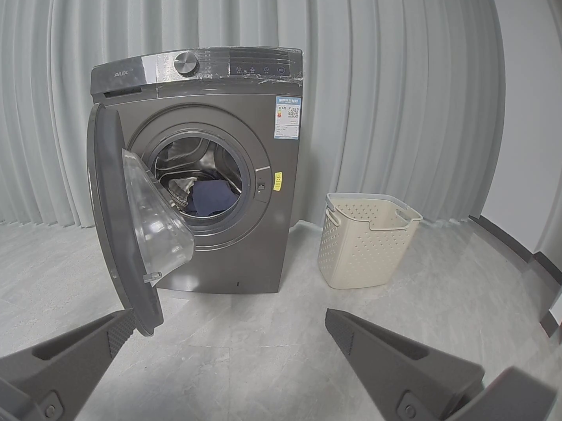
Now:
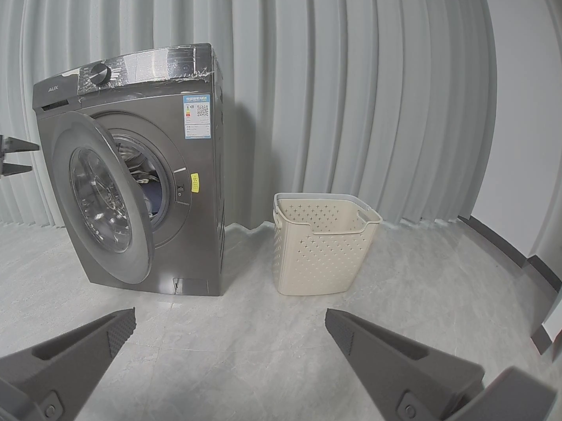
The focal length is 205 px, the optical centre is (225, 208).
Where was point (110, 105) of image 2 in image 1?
[197, 98]
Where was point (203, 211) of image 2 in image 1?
[281, 209]
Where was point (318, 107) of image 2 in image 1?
[355, 112]
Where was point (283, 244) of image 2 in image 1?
[340, 240]
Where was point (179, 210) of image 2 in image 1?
[256, 207]
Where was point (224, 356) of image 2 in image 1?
[295, 349]
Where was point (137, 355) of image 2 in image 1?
[208, 358]
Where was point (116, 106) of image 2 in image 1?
[203, 99]
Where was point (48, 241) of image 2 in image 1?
[75, 242]
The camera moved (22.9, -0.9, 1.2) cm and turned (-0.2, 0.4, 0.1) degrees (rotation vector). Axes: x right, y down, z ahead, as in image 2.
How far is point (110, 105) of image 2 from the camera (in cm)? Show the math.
Match in image 1: (197, 98)
Lens distortion: too large to triangulate
Depth by eye ≈ 47.3 cm
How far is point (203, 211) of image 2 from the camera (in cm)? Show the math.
Match in image 1: (281, 209)
Lens distortion: small
Corrected for the turn = (281, 209) rotated by (0.2, -0.4, -0.1) degrees = (279, 208)
Parallax in x = 279 - 203 = 76 px
Pixels from centre = 279 - 225 = 54 px
Depth = (focal length × move right - pixels from centre × move ahead) / parallax = (205 × 22.9 - 54 × 1.2) / 76 = (4694.5 - 64.8) / 76 = 4629.7 / 76 = 60.9 cm
